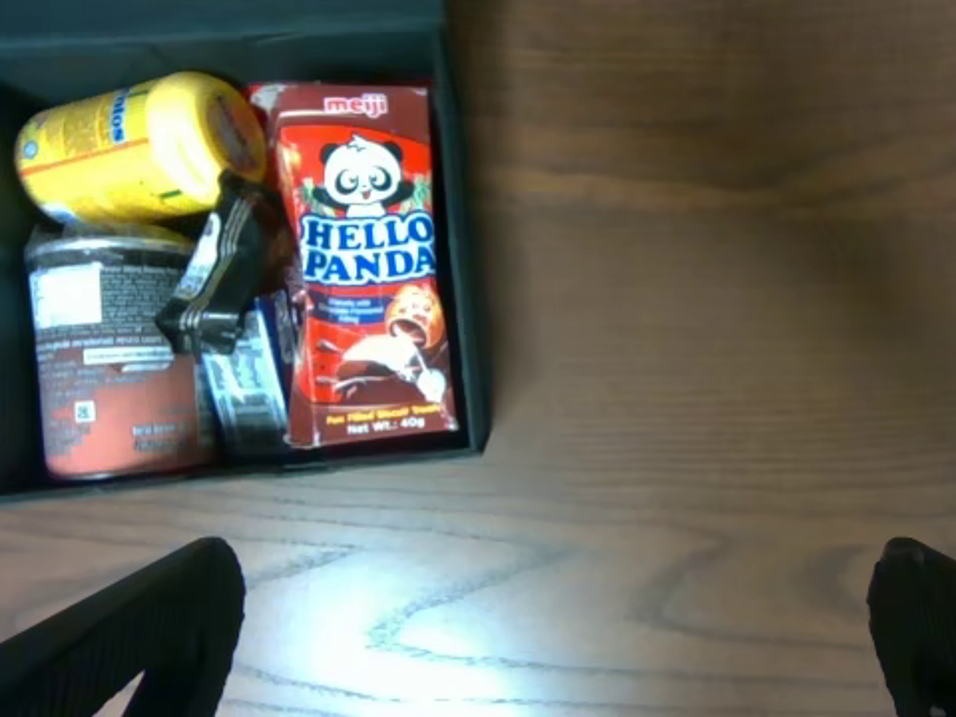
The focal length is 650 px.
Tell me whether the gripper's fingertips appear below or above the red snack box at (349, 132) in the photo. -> Below.
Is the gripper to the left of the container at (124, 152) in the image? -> No.
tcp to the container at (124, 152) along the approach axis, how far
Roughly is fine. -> 20 centimetres.
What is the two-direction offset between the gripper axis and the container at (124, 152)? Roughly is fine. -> 18 centimetres to the left, 4 centimetres up.
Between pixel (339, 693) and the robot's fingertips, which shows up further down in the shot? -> Pixel (339, 693).
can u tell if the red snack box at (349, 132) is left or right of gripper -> Left.
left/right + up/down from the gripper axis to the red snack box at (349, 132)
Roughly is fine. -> 8 centimetres to the left, 5 centimetres up.
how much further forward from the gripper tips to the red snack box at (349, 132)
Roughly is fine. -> 19 centimetres.
